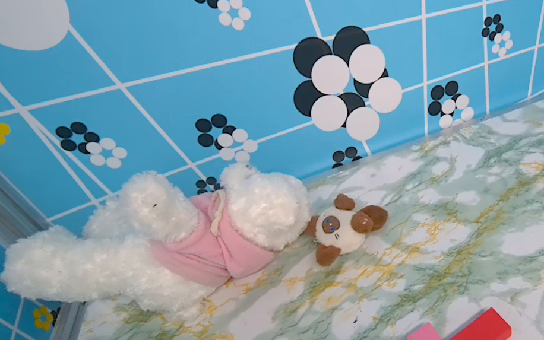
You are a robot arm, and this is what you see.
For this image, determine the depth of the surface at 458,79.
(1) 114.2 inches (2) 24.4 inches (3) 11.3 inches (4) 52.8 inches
(2) 24.4 inches
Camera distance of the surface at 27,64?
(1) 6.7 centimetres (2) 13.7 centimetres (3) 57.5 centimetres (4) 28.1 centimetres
(3) 57.5 centimetres
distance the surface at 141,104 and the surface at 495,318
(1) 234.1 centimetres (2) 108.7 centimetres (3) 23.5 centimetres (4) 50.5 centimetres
(4) 50.5 centimetres
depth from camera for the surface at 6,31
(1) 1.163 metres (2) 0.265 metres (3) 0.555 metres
(3) 0.555 metres
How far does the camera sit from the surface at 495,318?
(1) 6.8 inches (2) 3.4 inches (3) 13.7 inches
(3) 13.7 inches
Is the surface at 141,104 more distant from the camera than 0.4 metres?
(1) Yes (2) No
(1) Yes
